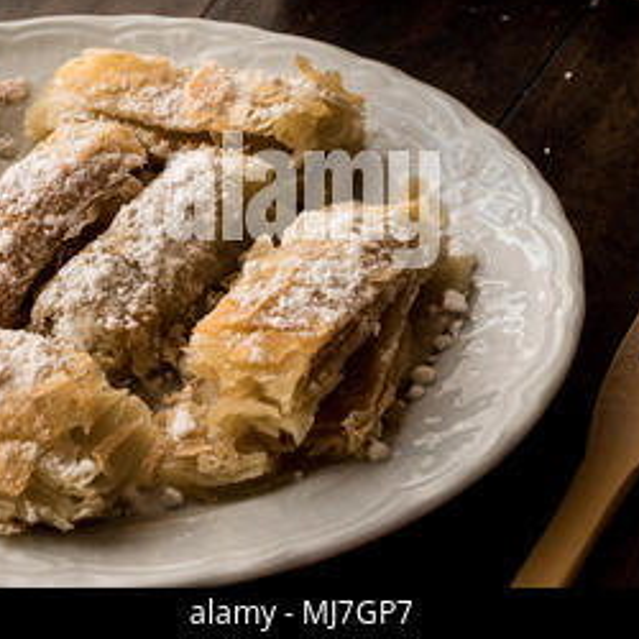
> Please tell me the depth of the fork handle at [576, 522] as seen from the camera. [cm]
54.9 cm.
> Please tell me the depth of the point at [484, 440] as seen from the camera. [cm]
54.7 cm.
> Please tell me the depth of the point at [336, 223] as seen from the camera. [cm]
58.9 cm.
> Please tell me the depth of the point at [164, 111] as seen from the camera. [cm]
64.6 cm.
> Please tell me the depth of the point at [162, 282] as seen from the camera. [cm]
59.5 cm.
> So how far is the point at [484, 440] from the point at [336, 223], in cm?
7.9 cm.
